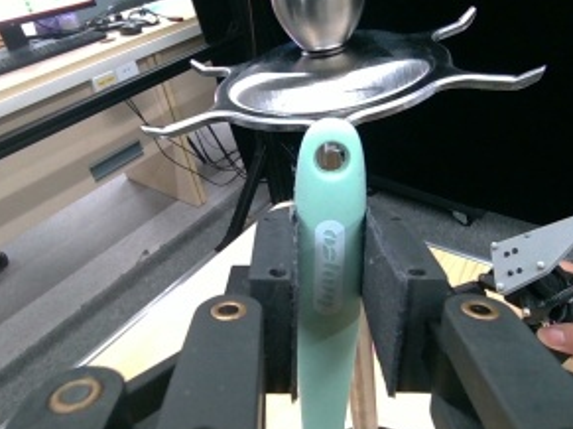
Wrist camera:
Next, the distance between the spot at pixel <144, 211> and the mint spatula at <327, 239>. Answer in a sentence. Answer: The direct distance between the spot at pixel <144, 211> and the mint spatula at <327, 239> works out to 203.1 centimeters.
